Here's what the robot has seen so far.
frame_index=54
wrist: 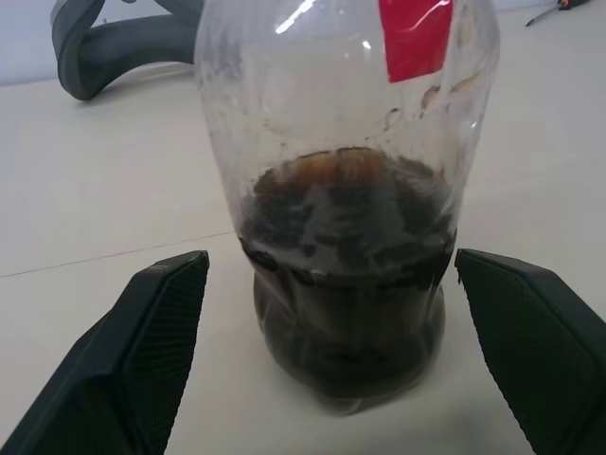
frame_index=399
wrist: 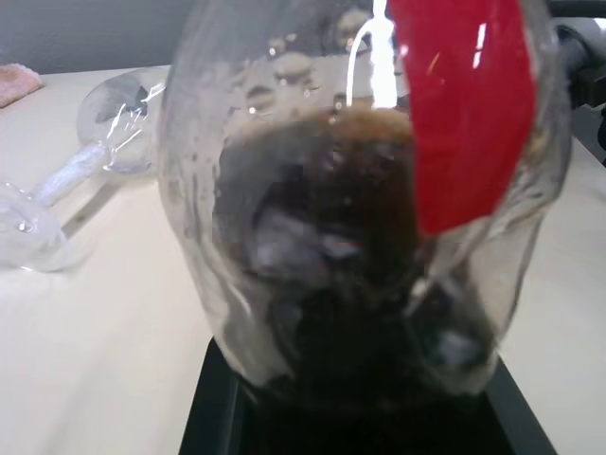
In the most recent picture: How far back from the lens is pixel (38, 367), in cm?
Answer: approximately 16.6 cm
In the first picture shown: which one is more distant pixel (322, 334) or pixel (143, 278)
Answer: pixel (322, 334)
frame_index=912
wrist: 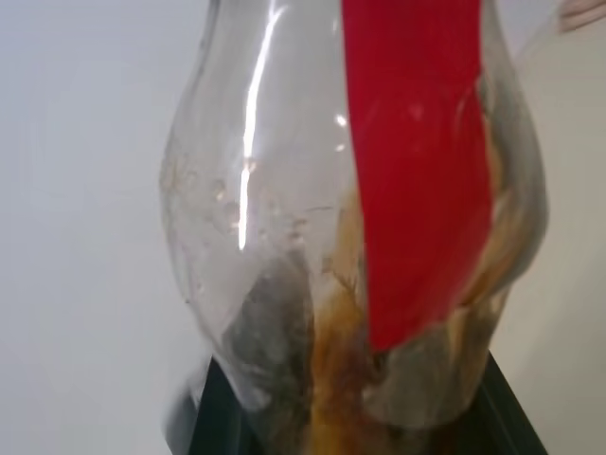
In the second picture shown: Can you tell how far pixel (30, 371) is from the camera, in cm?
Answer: approximately 16.5 cm
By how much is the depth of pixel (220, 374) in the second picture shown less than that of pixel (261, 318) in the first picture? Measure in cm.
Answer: 5.1 cm
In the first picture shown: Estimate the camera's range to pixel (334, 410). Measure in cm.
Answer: approximately 12.0 cm
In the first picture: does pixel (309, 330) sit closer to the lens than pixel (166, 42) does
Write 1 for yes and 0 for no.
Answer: 1
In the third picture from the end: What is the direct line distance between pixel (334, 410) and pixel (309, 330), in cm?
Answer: approximately 3.5 cm
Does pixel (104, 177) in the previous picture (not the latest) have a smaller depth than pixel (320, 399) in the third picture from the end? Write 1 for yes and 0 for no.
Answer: 0
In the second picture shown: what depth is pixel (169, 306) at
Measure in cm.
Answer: approximately 18.8 cm
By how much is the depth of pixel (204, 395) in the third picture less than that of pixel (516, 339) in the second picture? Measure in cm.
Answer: 9.3 cm
